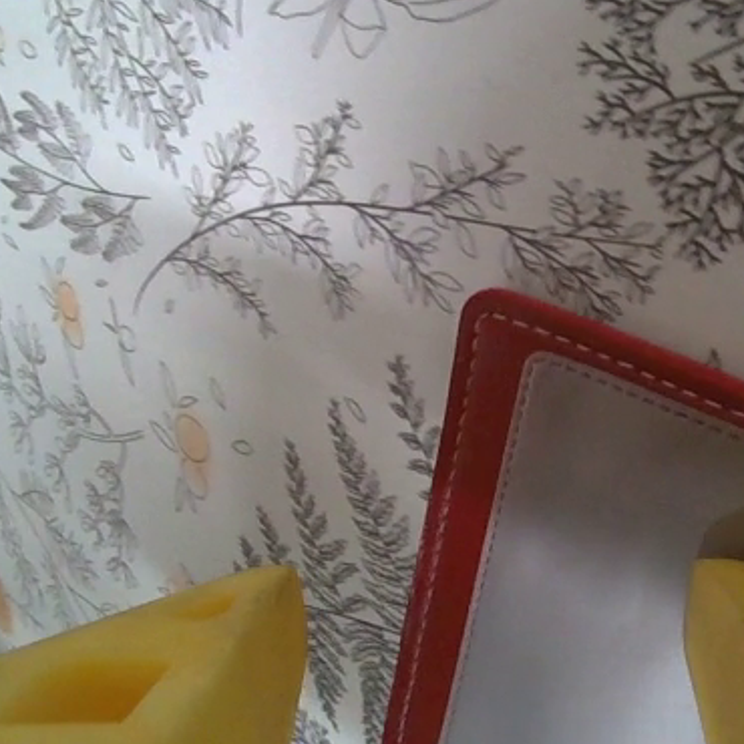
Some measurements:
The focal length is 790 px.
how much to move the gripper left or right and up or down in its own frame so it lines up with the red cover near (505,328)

0.1 in to the right, 0.9 in up.

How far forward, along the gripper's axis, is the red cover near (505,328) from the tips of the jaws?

Approx. 1.0 in.

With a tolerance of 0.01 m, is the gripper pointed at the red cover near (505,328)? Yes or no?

No.

